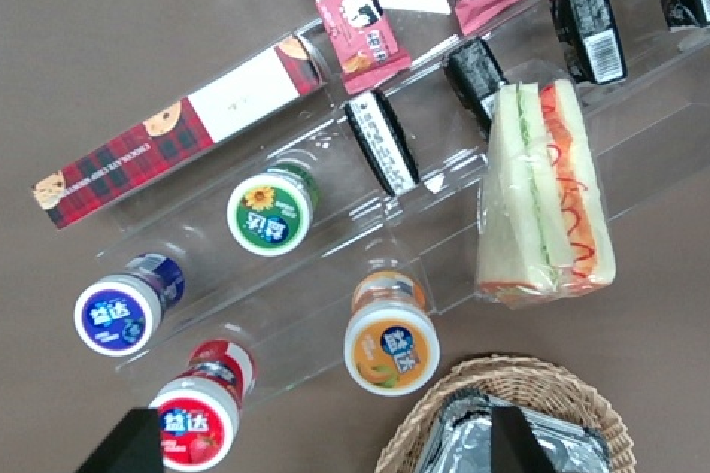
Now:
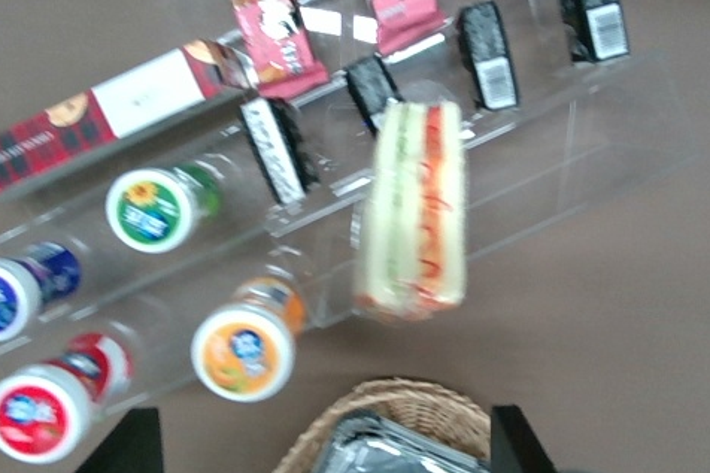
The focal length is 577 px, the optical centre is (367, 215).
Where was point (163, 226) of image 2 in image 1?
[282, 228]
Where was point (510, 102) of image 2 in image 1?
[618, 74]
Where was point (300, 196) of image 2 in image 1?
[412, 186]
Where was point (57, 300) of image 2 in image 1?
[170, 310]
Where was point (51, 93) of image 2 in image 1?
[124, 102]
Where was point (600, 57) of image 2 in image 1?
[708, 20]
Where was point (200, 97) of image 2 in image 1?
[296, 95]
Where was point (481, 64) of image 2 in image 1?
[588, 38]
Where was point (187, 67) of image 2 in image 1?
[281, 66]
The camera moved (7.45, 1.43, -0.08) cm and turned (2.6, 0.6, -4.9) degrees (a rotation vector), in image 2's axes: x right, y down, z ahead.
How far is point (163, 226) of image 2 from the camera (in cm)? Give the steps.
Match in image 1: (282, 228)
Lens distortion: small
Corrected for the turn = (282, 228) rotated by (-2.6, -0.6, 4.9) degrees = (274, 247)
Disparity in x = 274 - 163 = 111 px
Pixels from centre = 274 - 367 = -93 px
Depth = (focal length * move right - pixels from centre * move ahead) / disparity = (577 * 7.45 - (-93) * (-0.08)) / 111 = (4298.65 - 7.44) / 111 = 4291.21 / 111 = 38.7 cm
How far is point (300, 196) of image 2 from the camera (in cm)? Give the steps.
Match in image 1: (412, 186)
Lens distortion: small
Corrected for the turn = (412, 186) rotated by (-2.6, -0.6, 4.9) degrees = (407, 216)
Disparity in x = 407 - 300 = 107 px
Pixels from centre = 407 - 367 = 40 px
Depth = (focal length * move right - pixels from centre * move ahead) / disparity = (577 * 7.45 - 40 * (-0.08)) / 107 = (4298.65 - (-3.2)) / 107 = 4301.85 / 107 = 40.2 cm
